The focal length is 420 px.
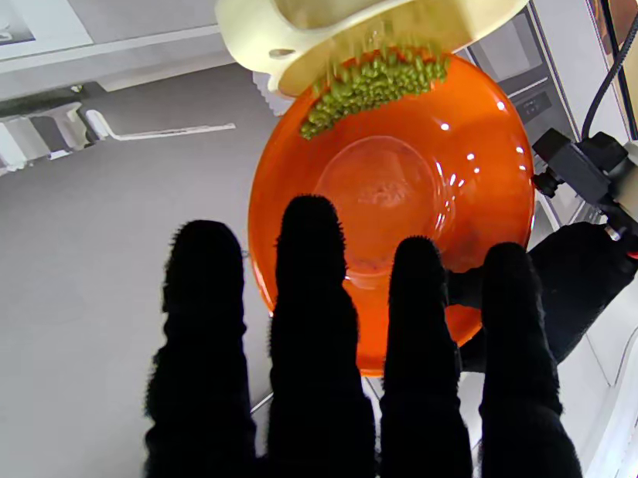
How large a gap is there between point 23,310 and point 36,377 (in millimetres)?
55

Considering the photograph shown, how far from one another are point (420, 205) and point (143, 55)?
1.160 ft

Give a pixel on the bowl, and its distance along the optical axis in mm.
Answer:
(395, 188), 252 mm

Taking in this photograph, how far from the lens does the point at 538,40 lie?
981 millimetres

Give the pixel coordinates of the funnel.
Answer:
(348, 2)

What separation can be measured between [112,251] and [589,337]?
0.92m

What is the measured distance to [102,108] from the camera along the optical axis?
17.11 inches

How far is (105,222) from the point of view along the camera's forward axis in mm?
419

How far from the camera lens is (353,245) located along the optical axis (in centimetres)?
25.4

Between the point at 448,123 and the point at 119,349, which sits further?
the point at 119,349

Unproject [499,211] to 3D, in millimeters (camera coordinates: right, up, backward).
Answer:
(114, 18, -252)

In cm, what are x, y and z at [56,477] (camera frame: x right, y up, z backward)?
(-20.5, -19.0, -37.7)

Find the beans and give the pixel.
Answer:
[369, 85]

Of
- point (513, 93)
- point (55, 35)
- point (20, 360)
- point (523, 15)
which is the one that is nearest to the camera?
point (20, 360)

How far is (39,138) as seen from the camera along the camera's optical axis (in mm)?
408

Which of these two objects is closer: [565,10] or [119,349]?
[119,349]

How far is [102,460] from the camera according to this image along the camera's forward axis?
0.39 m

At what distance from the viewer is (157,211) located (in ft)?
1.44

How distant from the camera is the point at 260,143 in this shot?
0.49 m

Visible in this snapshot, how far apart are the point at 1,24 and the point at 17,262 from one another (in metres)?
0.21
